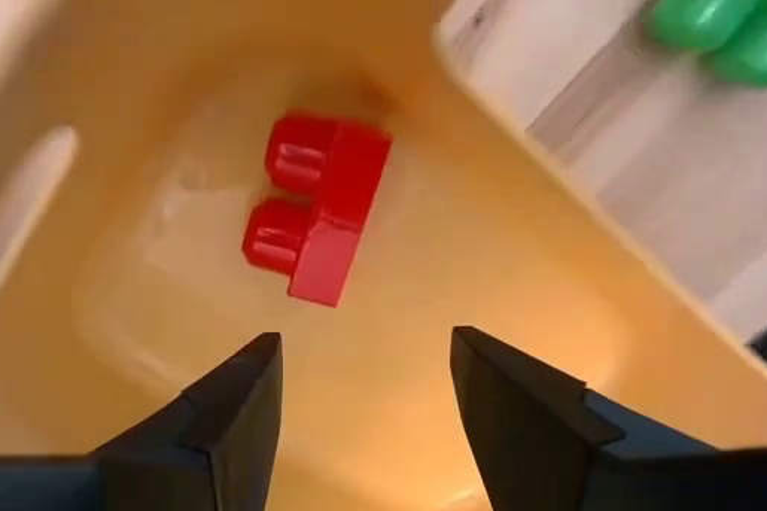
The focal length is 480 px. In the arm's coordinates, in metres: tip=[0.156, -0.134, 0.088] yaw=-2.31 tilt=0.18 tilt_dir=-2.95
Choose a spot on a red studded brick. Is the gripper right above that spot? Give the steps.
Red studded brick: pixel (317, 204)
Going straight down, the gripper lands at: (318, 249)
Offset right in the picture ≈ -0.001 m
Offset up in the picture ≈ 0.016 m
Picture right, in the arm's axes = (cos(yaw), sin(yaw)) = (cos(-2.31), sin(-2.31)) = (-0.674, -0.739)
Picture up, in the arm's axes = (-sin(yaw), cos(yaw)) = (0.739, -0.674)
Move = offset right × picture right + offset up × picture up = -0.001 × (-0.674, -0.739) + 0.016 × (0.739, -0.674) = (0.012, -0.010) m
New position = tip + move = (0.156, -0.134) + (0.012, -0.010) = (0.168, -0.144) m
Length of the move = √(0.012² + (-0.010)²) = 0.016 m
Lined up (within 0.02 m)? 0.016 < 0.02, so yes
